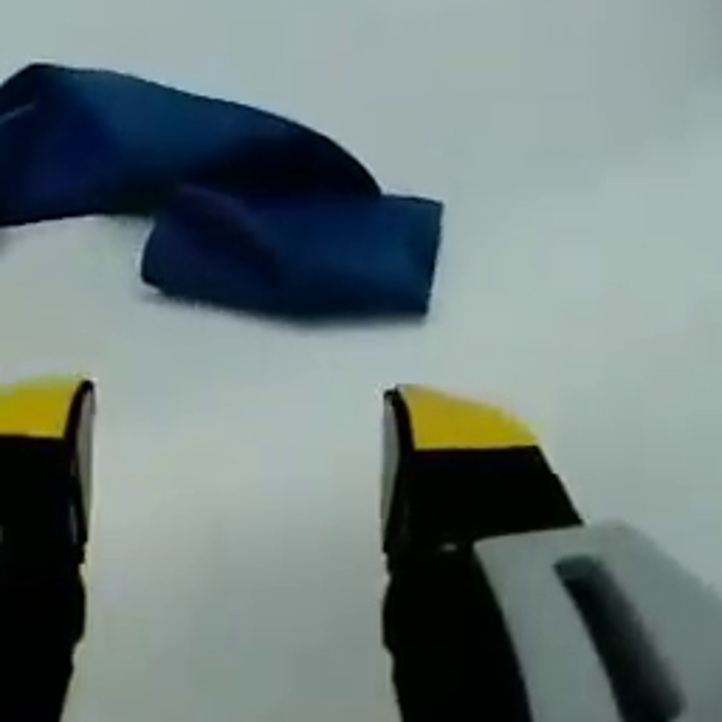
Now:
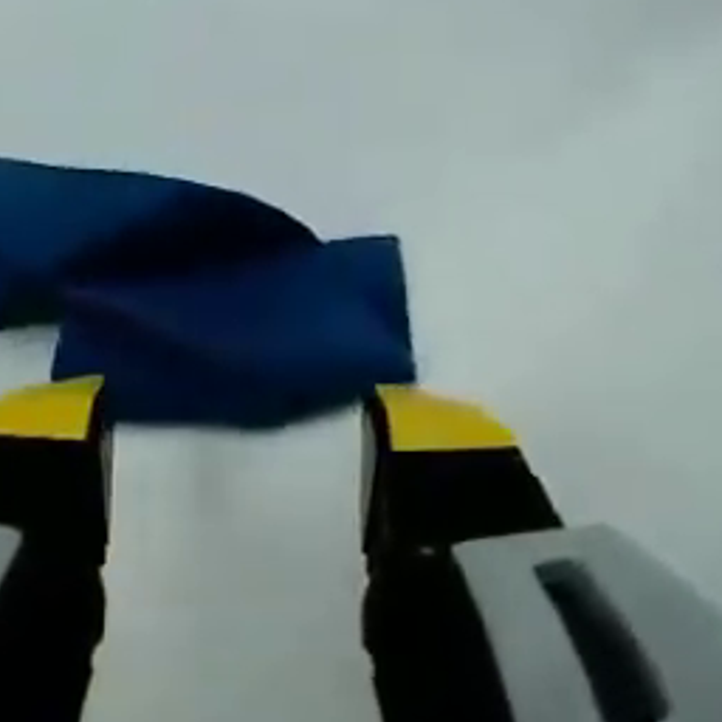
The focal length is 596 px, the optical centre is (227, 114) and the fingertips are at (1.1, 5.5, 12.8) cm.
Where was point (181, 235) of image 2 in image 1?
[276, 158]
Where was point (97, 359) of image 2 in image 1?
[184, 249]
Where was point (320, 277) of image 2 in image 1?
[375, 220]
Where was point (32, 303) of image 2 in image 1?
[138, 196]
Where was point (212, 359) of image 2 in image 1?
[284, 261]
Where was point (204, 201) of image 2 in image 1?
[298, 135]
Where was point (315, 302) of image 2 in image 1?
[368, 237]
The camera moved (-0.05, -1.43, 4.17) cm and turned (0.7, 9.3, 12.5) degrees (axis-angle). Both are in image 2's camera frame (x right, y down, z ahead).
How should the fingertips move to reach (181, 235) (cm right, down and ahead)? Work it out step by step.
Same point in image 1: (276, 158)
Lens distortion: small
Corrected for the turn = (276, 158) rotated by (-0.7, -9.3, -12.5) degrees = (189, 164)
Disparity in y = 164 - 235 = -71 px
Pixels from centre = 164 - 114 = 50 px
Depth = (focal length * move down - pixels from centre * move ahead) / disparity = (596 * (-1.43) - 50 * 4.17) / (-71) = (-852.28 - 208.5) / (-71) = -1060.78 / (-71) = 14.9 cm
Right of the camera = (x - centre x) * depth / focal length = (181 - 227) * 14.9 / 596 = -1.1 cm
Down from the camera = (y - centre y) * depth / focal length = (235 - 114) * 14.9 / 596 = 3.0 cm
From the fingertips = (right, down, depth) - fingertips = (-1.1, 3.0, 14.9) - (1.1, 5.5, 12.8) = (-2.2, -2.5, 2.1) cm
Between the fingers? no
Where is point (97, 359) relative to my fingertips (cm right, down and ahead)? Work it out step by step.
Same point in image 1: (184, 249)
Lens distortion: too large to triangulate
Depth by eye: about 14.8 cm
Right of the camera: about -3.5 cm
Down from the camera: about 6.6 cm
From the fingertips = (right, down, depth) - fingertips = (-3.5, 6.6, 14.8) - (1.1, 5.5, 12.8) = (-4.6, 1.1, 2.0) cm
Between the fingers? no
